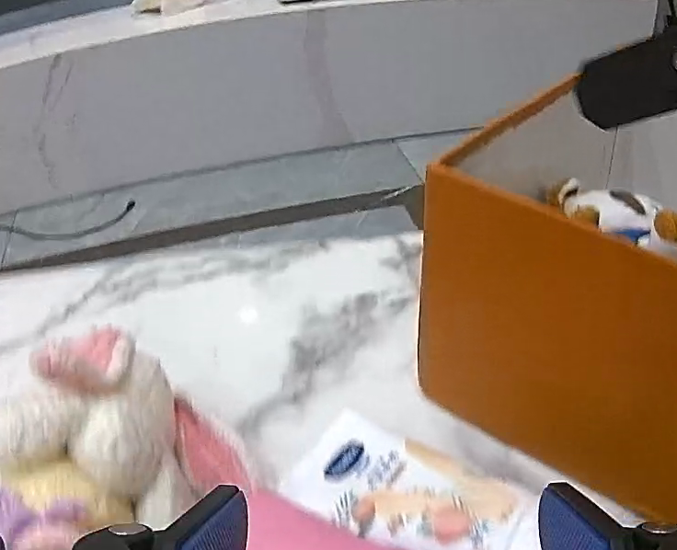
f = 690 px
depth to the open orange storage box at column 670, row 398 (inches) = 8
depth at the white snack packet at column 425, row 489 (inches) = 10
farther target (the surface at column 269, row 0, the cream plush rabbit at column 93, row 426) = surface at column 269, row 0
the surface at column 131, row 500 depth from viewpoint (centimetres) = 23
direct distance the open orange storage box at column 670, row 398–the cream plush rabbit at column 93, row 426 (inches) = 8
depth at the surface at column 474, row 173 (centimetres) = 27
